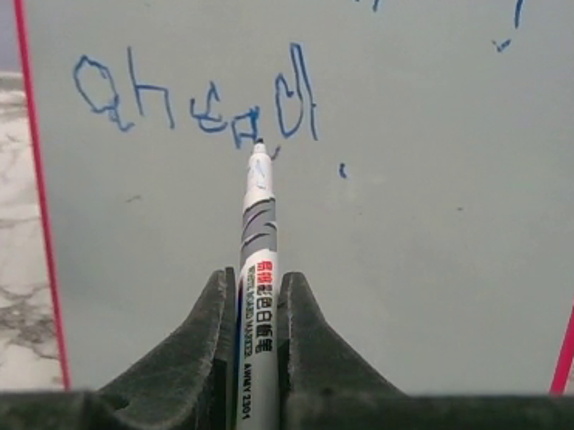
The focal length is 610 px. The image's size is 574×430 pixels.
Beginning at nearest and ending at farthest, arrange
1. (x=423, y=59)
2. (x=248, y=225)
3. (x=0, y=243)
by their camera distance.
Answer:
1. (x=248, y=225)
2. (x=423, y=59)
3. (x=0, y=243)

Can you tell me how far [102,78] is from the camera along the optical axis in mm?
310

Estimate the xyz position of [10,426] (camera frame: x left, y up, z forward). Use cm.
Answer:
(1.6, -1.2, 3.5)

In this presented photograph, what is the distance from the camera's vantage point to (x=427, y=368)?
0.970ft

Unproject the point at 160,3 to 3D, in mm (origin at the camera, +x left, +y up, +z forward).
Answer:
(59, 99, 282)

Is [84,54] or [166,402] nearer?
[166,402]

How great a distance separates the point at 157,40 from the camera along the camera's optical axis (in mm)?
290

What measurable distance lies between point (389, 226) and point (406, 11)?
94mm

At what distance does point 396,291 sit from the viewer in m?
0.287

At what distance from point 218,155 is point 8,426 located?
268 mm

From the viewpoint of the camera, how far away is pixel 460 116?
0.246 meters

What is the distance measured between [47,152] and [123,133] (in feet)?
0.190

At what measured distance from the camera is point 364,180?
0.895 feet

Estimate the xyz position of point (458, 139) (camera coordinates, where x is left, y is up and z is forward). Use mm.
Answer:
(-71, 31, 249)

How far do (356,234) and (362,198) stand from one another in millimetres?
18

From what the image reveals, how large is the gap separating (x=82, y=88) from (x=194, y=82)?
6.9 cm

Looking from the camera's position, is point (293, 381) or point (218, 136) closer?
point (293, 381)

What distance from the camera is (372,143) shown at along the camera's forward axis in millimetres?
265

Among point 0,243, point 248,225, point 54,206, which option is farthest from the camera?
point 0,243

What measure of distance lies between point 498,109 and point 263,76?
0.103 m

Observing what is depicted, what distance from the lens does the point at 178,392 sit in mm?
81

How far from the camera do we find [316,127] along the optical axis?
0.273 m
